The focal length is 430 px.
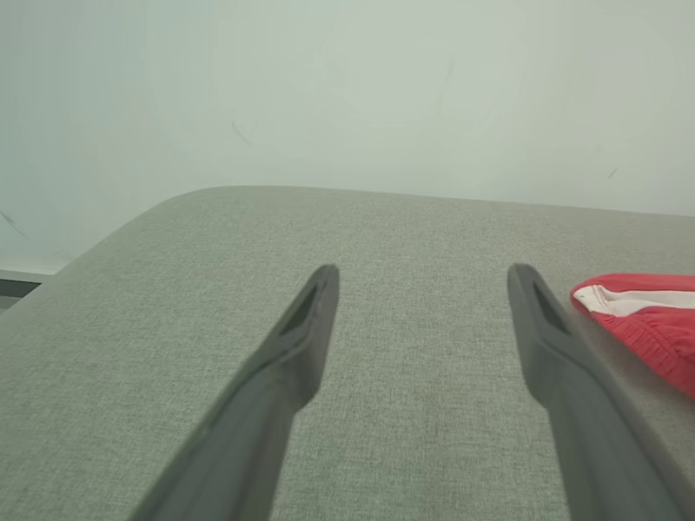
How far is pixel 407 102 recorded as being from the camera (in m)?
0.61

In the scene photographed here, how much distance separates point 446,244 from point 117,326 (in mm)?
256

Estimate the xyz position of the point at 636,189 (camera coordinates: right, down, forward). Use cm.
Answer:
(45.2, -11.3, 59.8)

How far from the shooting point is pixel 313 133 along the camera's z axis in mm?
662

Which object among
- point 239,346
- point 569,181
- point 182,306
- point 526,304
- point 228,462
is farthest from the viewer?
point 569,181

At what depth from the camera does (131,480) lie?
0.696 feet

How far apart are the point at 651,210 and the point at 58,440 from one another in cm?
75.6

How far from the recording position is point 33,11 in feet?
2.16

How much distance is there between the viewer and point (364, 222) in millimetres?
419

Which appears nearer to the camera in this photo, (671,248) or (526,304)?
(526,304)

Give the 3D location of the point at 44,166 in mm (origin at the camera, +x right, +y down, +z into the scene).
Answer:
(-504, -158, 779)

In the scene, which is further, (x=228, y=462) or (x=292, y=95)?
(x=292, y=95)

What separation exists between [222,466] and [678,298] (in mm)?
294

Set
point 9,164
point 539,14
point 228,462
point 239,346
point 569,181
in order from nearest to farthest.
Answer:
1. point 228,462
2. point 239,346
3. point 539,14
4. point 569,181
5. point 9,164

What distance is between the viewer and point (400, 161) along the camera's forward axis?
2.151 ft

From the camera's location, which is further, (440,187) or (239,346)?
(440,187)

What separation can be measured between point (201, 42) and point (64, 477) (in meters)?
0.59

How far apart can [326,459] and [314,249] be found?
0.649 feet

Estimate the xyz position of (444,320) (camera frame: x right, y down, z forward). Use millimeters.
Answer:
(65, 41, 279)

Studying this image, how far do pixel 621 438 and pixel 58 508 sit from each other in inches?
9.49

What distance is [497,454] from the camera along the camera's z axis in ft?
0.66

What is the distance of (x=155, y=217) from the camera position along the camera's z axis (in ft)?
1.56

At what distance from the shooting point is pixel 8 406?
257 mm
